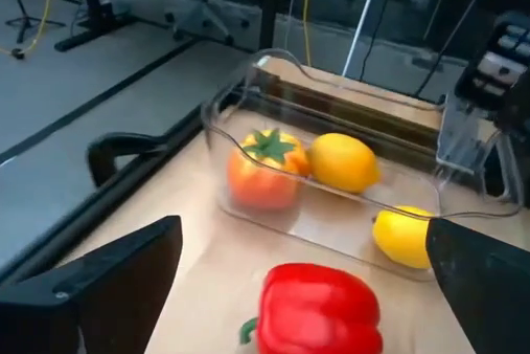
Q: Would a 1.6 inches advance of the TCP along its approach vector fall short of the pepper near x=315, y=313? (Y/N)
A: Y.
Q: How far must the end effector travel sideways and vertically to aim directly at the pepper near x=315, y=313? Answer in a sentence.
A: 0.6 inches right and 3.6 inches down should do it.
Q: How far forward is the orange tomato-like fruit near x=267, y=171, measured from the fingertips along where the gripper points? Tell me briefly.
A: 7.4 inches along the approach axis.
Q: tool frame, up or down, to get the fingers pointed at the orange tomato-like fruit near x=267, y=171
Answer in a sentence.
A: In the gripper frame, the vertical direction toward the orange tomato-like fruit near x=267, y=171 is down.
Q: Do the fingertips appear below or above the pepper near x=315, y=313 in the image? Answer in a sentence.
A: In the image, the fingertips are above the pepper near x=315, y=313.
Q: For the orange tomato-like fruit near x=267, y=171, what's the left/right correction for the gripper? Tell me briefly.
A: For the orange tomato-like fruit near x=267, y=171: 0.6 inches left.
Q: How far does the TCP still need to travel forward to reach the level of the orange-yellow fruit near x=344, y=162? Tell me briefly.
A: 8.7 inches ahead.
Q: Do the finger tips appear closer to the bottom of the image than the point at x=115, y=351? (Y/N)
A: N.
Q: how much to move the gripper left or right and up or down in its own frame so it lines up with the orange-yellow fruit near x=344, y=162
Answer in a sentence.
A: The in-plane displacement from the gripper axis to the orange-yellow fruit near x=344, y=162 amounts to 2.4 inches right and 1.8 inches down.
